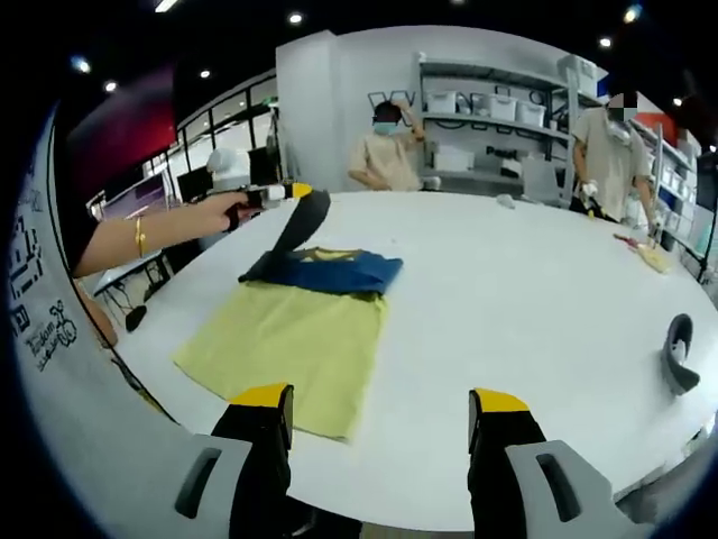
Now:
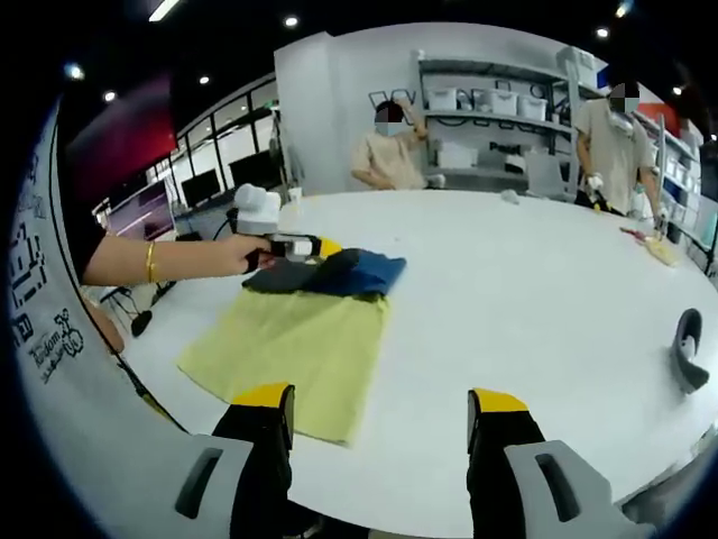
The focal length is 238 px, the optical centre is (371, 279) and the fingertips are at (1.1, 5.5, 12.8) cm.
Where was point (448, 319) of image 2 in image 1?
[444, 320]
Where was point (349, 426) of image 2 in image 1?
[349, 422]
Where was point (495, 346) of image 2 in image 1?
[491, 348]
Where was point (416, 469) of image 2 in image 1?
[415, 466]
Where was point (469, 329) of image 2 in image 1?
[465, 331]
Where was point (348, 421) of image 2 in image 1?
[348, 417]
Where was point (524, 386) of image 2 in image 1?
[520, 388]
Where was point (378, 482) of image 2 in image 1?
[378, 478]
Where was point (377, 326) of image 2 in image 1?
[375, 325]
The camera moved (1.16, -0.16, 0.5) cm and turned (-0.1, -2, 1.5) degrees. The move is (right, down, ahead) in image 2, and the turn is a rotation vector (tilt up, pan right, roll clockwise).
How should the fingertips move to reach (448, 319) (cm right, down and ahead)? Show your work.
In image 1: (444, 320)
Lens distortion: small
Corrected for the turn = (444, 320) rotated by (0.1, 2, -1.5) degrees = (454, 318)
Disparity in x = 454 - 448 = 6 px, too small to triangulate
Estimated depth ~ 36.7 cm
Right of the camera ~ 12.4 cm
Down from the camera ~ 6.4 cm
From the fingertips = (right, down, depth) - fingertips = (12.4, 6.4, 36.7) - (1.1, 5.5, 12.8) = (11.3, 0.9, 23.9) cm
Between the fingers? no
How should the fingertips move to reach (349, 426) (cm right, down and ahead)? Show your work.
In image 1: (349, 422)
Lens distortion: too large to triangulate
Estimated depth ~ 23.6 cm
Right of the camera ~ -2.5 cm
Down from the camera ~ 16.9 cm
From the fingertips = (right, down, depth) - fingertips = (-2.5, 16.9, 23.6) - (1.1, 5.5, 12.8) = (-3.6, 11.4, 10.8) cm
Between the fingers? no
